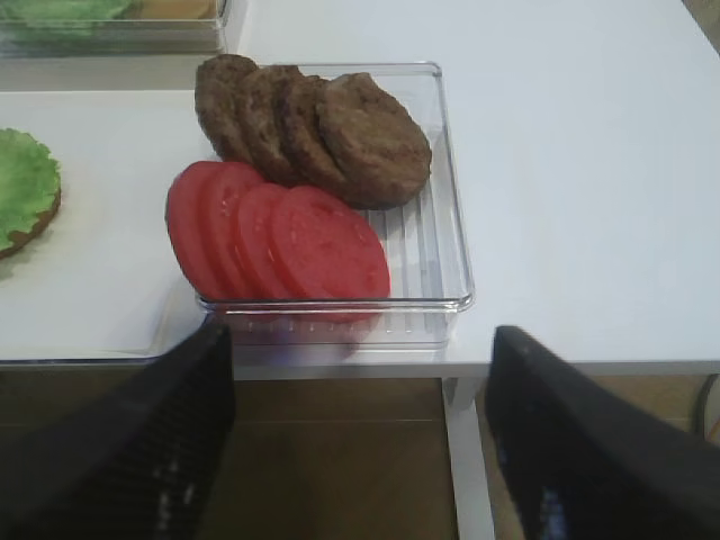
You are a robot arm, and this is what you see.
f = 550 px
Q: I'm trying to tell which is farther from the camera, the tomato slices near 282,242 or the spot at 102,125.
A. the spot at 102,125
B. the tomato slices near 282,242
A: A
Q: Give the 3D distance separating the spot at 326,39 and the tomato slices near 282,242.
A. 15.2in
B. 10.6in
A: B
Q: Could you estimate how far the spot at 578,448 is from the camera?
A. 0.7in
B. 3.0in
C. 1.5in
A: B
Q: For this image, determine the depth of the spot at 600,342.
A. 7.1in
B. 11.9in
A: B
